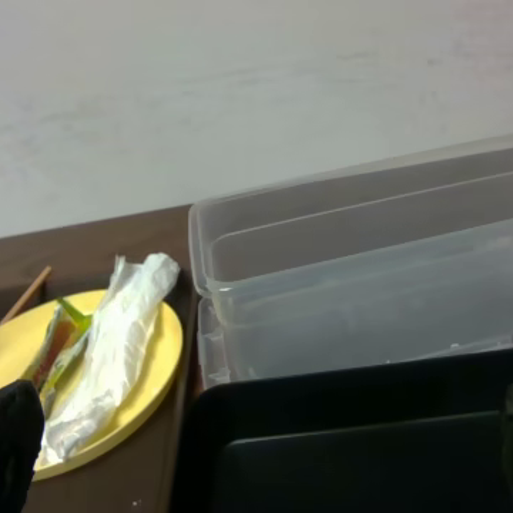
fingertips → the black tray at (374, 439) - 19.5 cm
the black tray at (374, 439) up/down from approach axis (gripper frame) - 13.6 cm down
